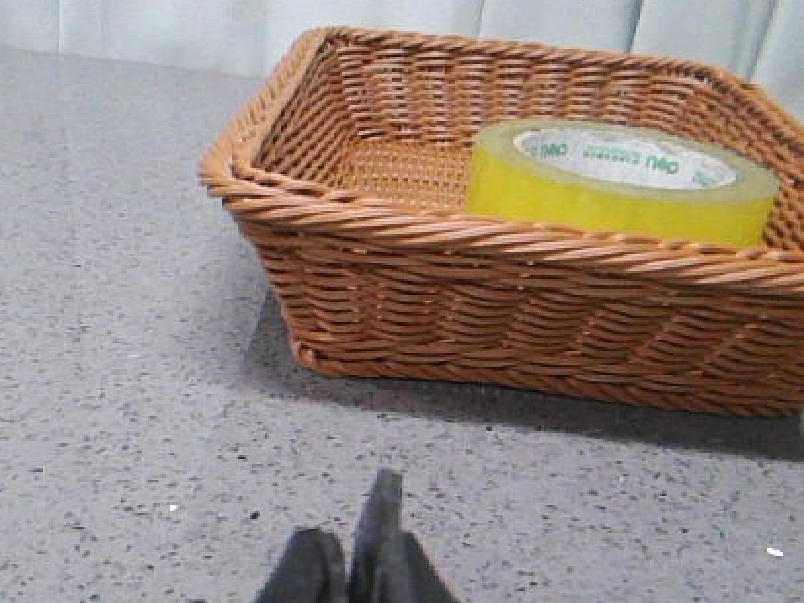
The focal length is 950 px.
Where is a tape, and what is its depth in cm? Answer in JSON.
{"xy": [709, 192], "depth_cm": 32.6}
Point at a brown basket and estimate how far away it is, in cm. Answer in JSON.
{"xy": [342, 170], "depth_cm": 48.4}
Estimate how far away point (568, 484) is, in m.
0.276
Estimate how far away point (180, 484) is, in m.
0.255
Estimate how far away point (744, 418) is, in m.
0.324
